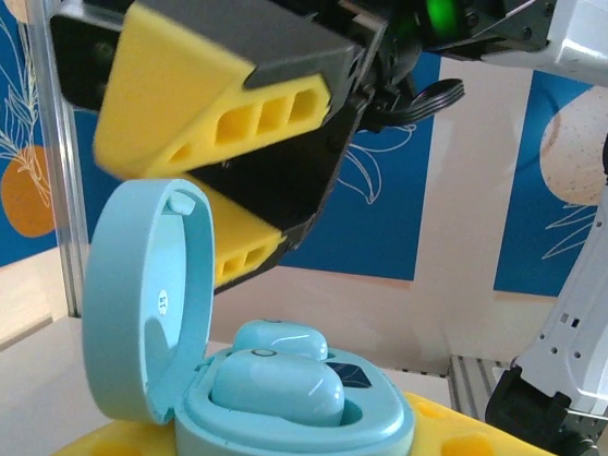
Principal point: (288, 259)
Can you work out the 3D position of the lid relative to the camera? Please use x forward, y right, z down and give the numbers in cm. (8.4, -2.6, 2.0)
Relative to the camera, what is the 3D location of the light blue earbud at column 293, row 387? Give three values in cm along the axes x forward, y right, z down. (6.6, 0.1, 2.0)
